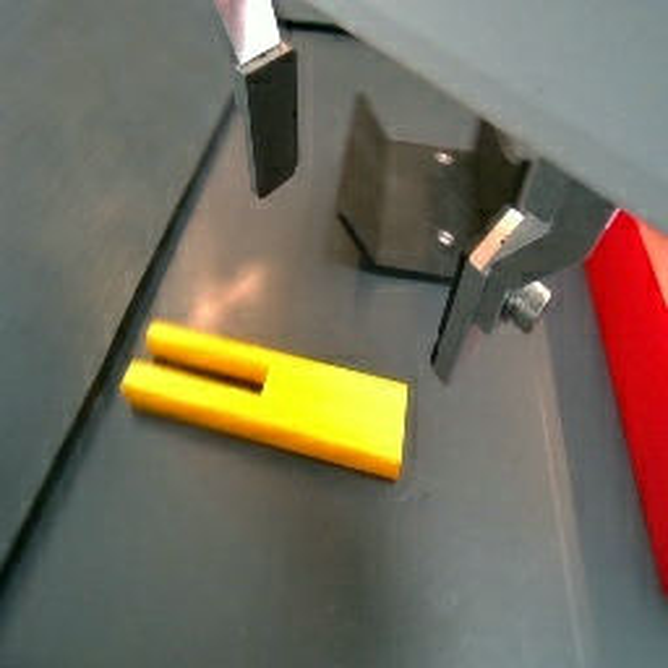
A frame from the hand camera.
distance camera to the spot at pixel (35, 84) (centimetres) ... 25
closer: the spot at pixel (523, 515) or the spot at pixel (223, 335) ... spot at pixel (523, 515)
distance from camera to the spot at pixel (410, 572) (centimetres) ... 19
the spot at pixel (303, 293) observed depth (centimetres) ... 27
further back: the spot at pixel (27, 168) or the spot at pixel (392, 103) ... spot at pixel (392, 103)
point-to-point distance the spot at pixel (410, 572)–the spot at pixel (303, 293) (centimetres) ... 14
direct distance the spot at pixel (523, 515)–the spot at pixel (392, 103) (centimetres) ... 31
